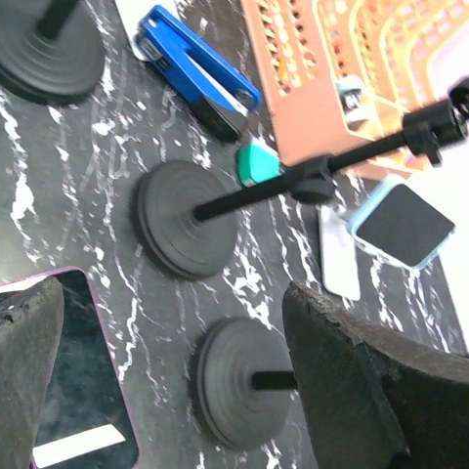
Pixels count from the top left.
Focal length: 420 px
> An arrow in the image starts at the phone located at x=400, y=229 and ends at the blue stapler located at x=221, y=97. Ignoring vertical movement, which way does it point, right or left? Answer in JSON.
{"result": "left"}
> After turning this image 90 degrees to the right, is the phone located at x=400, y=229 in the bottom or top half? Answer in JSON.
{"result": "bottom"}
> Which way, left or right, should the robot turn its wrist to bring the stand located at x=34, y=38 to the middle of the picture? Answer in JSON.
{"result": "left"}
